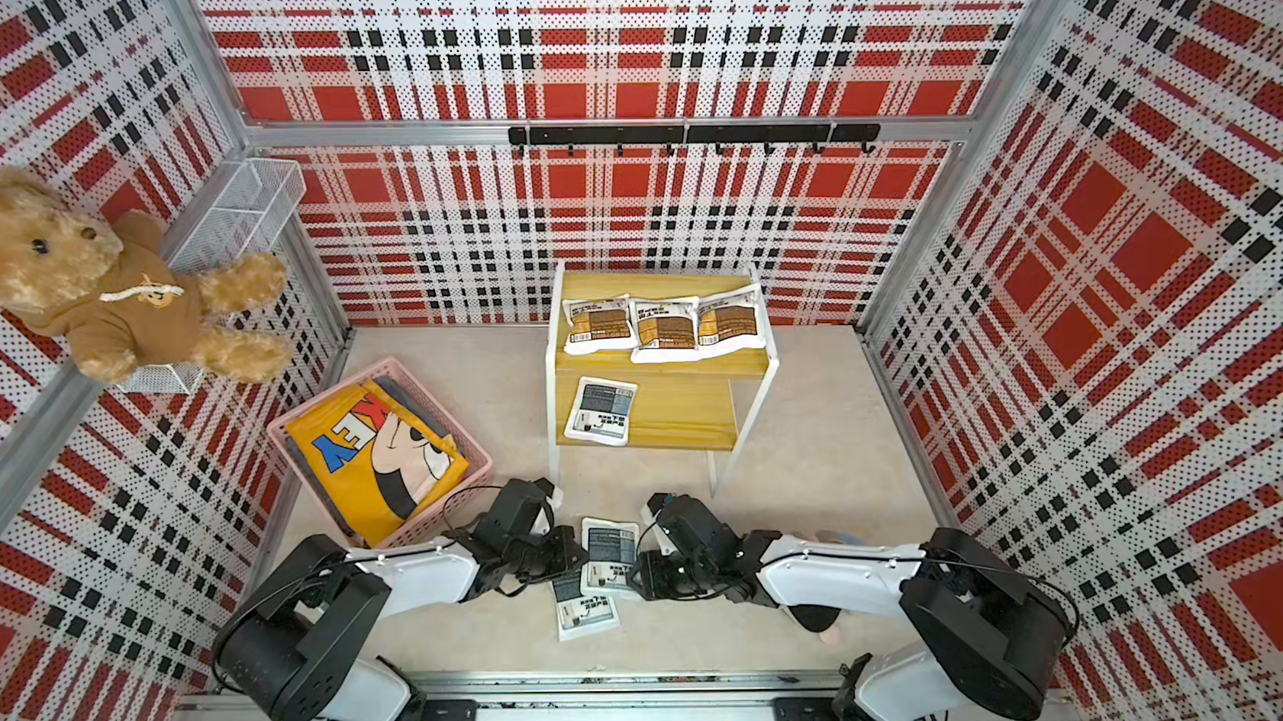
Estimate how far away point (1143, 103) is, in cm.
66.8
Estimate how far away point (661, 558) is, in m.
0.792
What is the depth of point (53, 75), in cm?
60.7
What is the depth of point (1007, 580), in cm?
46.8
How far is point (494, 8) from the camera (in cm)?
79.2
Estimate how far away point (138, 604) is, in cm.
70.7
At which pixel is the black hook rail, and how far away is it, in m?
(865, 135), 0.906 m
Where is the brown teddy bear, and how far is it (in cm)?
(117, 294), 55.5 cm
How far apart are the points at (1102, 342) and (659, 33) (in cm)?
73.1
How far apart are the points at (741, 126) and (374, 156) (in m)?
0.624
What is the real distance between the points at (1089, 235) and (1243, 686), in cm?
53.2
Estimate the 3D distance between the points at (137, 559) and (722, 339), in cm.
79.7
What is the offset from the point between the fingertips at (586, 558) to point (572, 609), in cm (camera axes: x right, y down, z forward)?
-2.2, 6.4, -3.9
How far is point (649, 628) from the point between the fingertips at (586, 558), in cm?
13.7
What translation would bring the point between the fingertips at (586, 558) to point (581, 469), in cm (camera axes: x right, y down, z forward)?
-0.9, -12.1, 12.6
